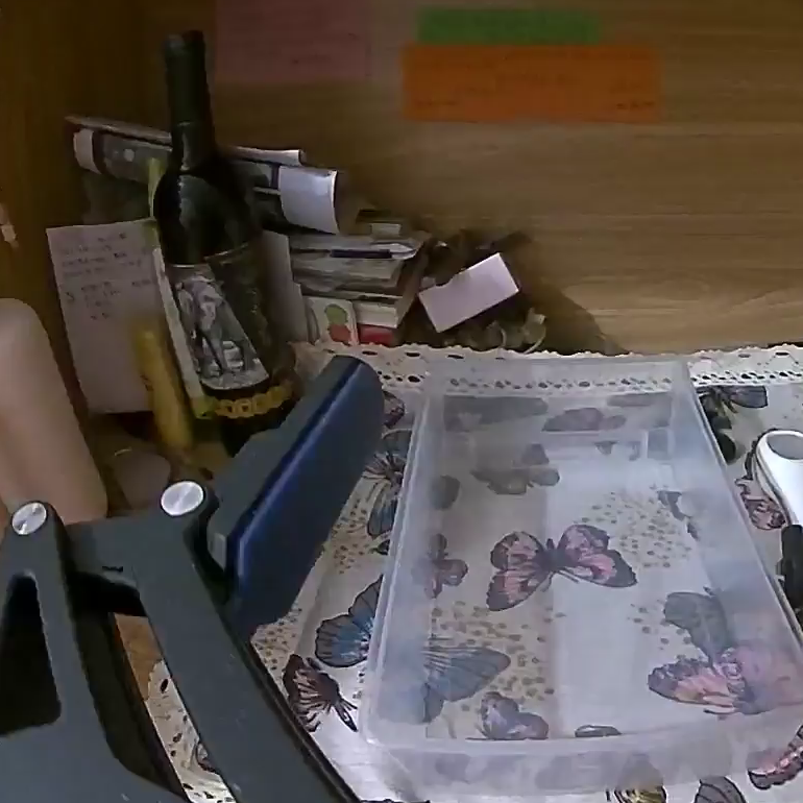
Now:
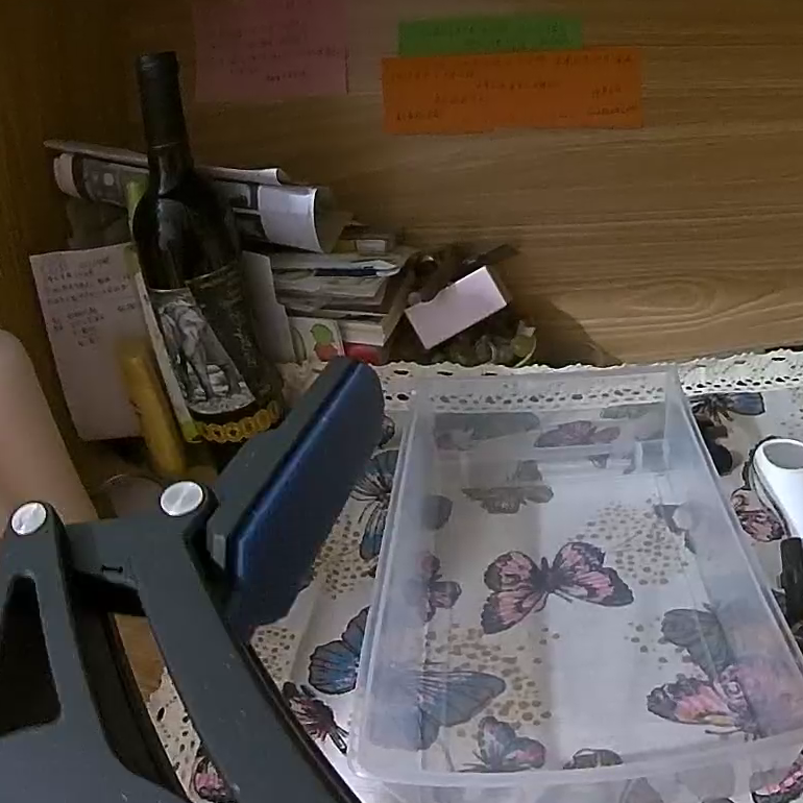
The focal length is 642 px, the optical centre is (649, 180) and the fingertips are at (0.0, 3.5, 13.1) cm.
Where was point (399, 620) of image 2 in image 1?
[407, 597]
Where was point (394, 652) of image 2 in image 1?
[402, 628]
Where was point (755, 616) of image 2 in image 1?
[755, 601]
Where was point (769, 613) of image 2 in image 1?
[769, 599]
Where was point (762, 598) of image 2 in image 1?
[764, 583]
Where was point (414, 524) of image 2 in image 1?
[423, 503]
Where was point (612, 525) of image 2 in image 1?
[617, 509]
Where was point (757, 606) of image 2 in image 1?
[758, 591]
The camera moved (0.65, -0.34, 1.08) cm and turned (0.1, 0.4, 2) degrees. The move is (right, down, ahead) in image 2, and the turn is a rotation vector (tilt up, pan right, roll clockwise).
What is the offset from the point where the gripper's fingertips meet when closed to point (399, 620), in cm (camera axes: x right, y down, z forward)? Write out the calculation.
In image 1: (407, 597)
Lens distortion: too large to triangulate
Depth by eye ≈ 22.4 cm
Right of the camera ≈ -11.4 cm
Down from the camera ≈ 20.0 cm
From the fingertips = (right, down, depth) - fingertips = (-11.4, 20.0, 22.4) - (0.0, 3.5, 13.1) = (-11.4, 16.5, 9.3) cm
Between the fingers? no
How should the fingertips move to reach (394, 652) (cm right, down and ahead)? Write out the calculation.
In image 1: (402, 628)
Lens distortion: too large to triangulate
Depth by eye ≈ 22.3 cm
Right of the camera ≈ -12.0 cm
Down from the camera ≈ 22.2 cm
From the fingertips = (right, down, depth) - fingertips = (-12.0, 22.2, 22.3) - (0.0, 3.5, 13.1) = (-12.0, 18.7, 9.2) cm
Between the fingers? no
